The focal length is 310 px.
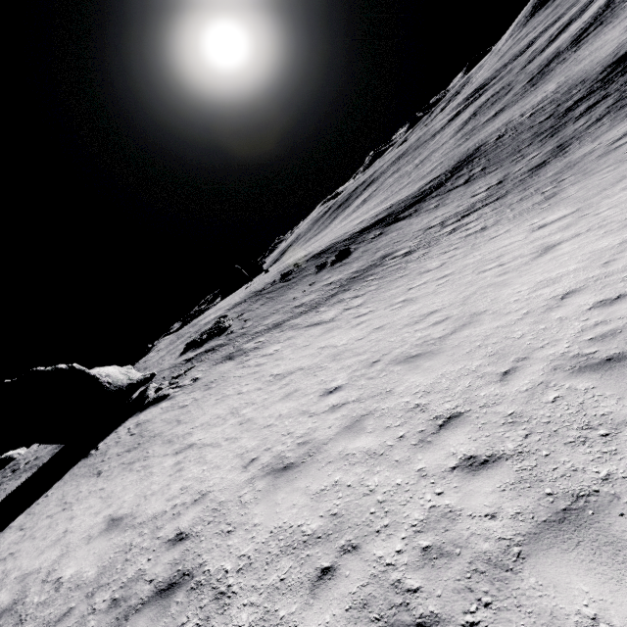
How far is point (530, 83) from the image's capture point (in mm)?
46000

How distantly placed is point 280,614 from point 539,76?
65128mm

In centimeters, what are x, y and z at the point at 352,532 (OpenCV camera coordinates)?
(52, 293, 420)

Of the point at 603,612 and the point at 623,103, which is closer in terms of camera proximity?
the point at 603,612

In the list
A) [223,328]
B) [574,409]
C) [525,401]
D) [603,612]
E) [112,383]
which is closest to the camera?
[603,612]

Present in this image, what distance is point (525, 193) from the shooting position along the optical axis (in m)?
19.1

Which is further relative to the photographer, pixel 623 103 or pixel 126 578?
pixel 623 103

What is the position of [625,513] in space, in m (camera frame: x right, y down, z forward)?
(2.75, 1.77, 2.77)

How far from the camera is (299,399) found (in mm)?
9648

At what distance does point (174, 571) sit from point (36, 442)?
66.8 ft

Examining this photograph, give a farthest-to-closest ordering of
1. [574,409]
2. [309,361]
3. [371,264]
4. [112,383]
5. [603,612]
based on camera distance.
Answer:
1. [371,264]
2. [112,383]
3. [309,361]
4. [574,409]
5. [603,612]

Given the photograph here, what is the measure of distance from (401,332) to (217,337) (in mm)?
21405

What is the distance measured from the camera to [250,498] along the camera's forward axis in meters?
6.28

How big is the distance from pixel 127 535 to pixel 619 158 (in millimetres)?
23307

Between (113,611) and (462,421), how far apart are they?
675cm

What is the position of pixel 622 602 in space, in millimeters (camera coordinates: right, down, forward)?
(2268, 2125, 2301)

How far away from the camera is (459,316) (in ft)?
29.6

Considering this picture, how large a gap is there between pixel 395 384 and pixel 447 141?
64.4m

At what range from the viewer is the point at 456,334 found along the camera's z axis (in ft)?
26.6

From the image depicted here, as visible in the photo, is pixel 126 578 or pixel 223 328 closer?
pixel 126 578

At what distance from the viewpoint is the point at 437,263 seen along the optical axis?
17.1 meters

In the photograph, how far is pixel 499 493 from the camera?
11.7 feet

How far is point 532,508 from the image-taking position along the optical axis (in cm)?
323
